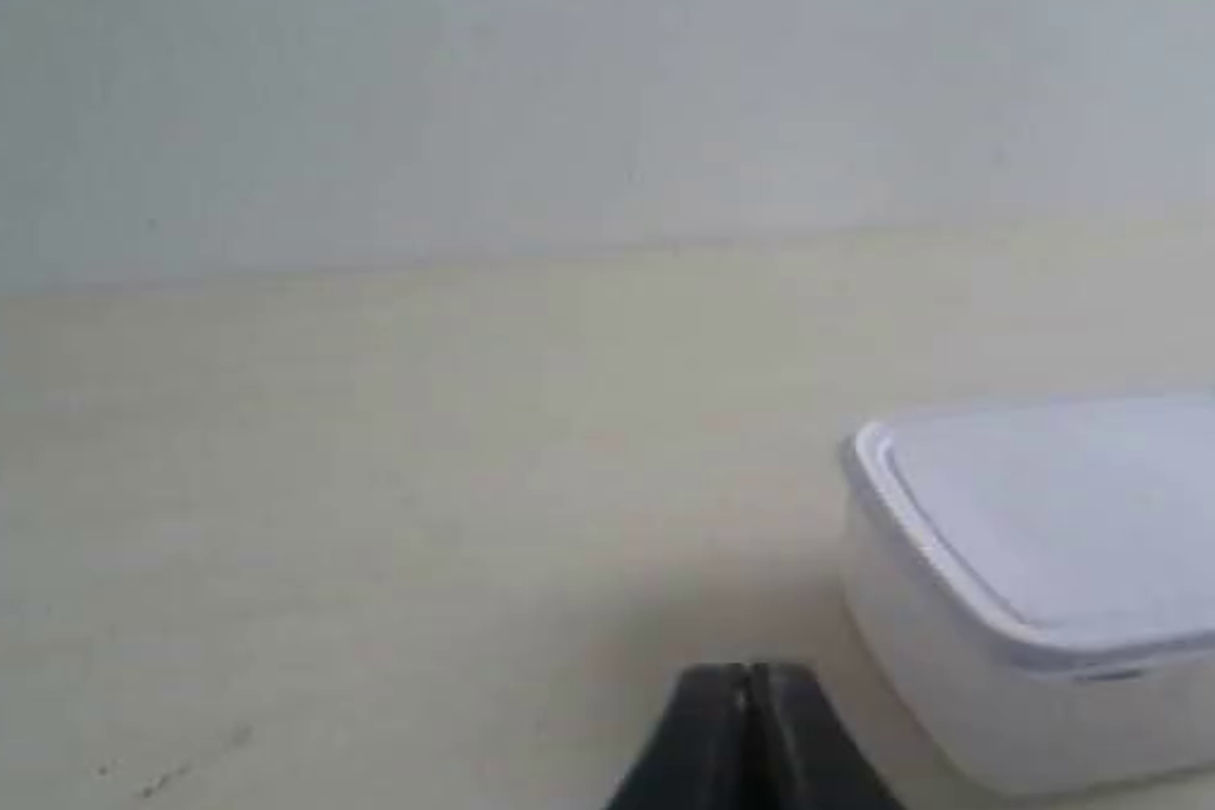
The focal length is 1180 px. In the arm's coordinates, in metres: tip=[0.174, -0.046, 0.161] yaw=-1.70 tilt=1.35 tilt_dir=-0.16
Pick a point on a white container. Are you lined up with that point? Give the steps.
White container: at (1112, 587)
Where the gripper would land if lowered straight down: below the picture
Gap right in the picture ~ 0.125 m
Gap up in the picture ~ 0.189 m
Picture right, in the arm's axes = (cos(yaw), sin(yaw)) = (cos(-1.70), sin(-1.70)) = (-0.129, -0.992)
Picture up, in the arm's axes = (-sin(yaw), cos(yaw)) = (0.992, -0.129)
Move = gap right * picture right + gap up * picture up = 0.125 * (-0.129, -0.992) + 0.189 * (0.992, -0.129) = (0.171, -0.148) m
Target = tip + move = (0.174, -0.046) + (0.171, -0.148) = (0.345, -0.194) m
Length of the move = sqrt(0.171**2 + (-0.148)**2) = 0.226 m
Lined up (within 0.02 m)? 0.226 >= 0.02, so no
